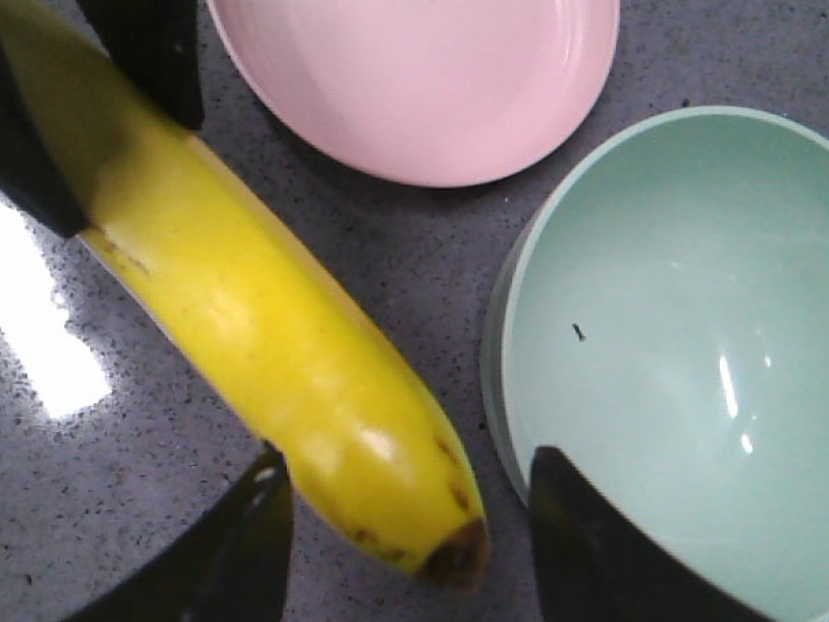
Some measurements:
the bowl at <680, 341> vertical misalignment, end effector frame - 6.1cm down
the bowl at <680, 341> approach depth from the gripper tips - 21.3cm
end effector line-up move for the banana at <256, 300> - 3.4cm to the left / 2.2cm up
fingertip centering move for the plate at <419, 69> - 0.7cm to the right / 6.8cm up
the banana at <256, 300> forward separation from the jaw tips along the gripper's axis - 4.2cm
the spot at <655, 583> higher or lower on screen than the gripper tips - lower
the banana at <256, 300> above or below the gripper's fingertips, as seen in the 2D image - above
